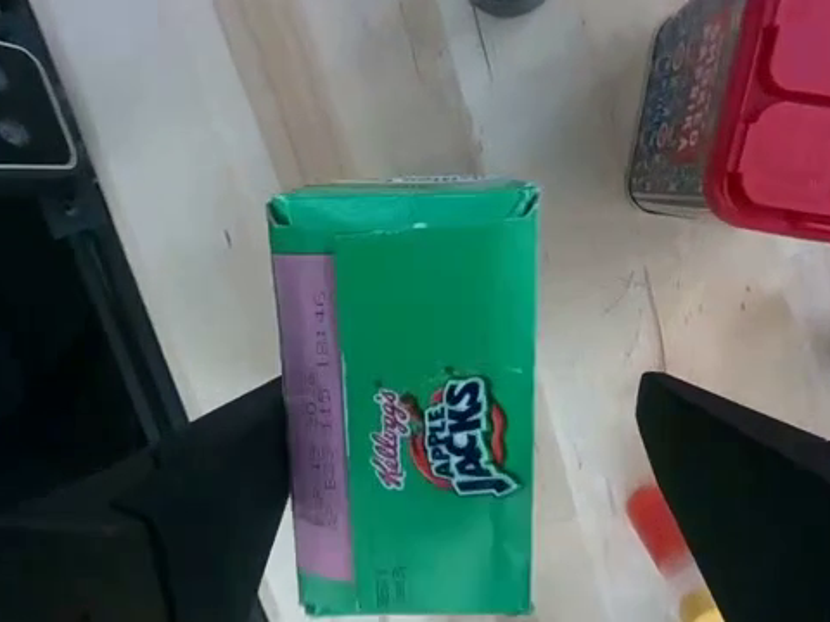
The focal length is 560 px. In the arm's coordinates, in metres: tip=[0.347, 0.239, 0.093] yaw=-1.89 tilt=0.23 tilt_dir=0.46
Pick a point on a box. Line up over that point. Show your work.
Box: at (407, 398)
Going straight down, the gripper lands at: (483, 407)
Gap right in the picture ≈ -0.010 m
Gap up in the picture ≈ 0.010 m
Picture right, in the arm's axes = (cos(yaw), sin(yaw)) = (cos(-1.89), sin(-1.89)) = (-0.314, -0.949)
Picture up, in the arm's axes = (-sin(yaw), cos(yaw)) = (0.949, -0.314)
Move = gap right · picture right + gap up · picture up = -0.010 · (-0.314, -0.949) + 0.010 · (0.949, -0.314) = (0.013, 0.006) m
New position = tip + move = (0.347, 0.239) + (0.013, 0.006) = (0.360, 0.245) m
Length of the move = √(0.013² + 0.006²) = 0.014 m
Lined up before the move (within 0.02 m)? 0.014 < 0.02, so yes
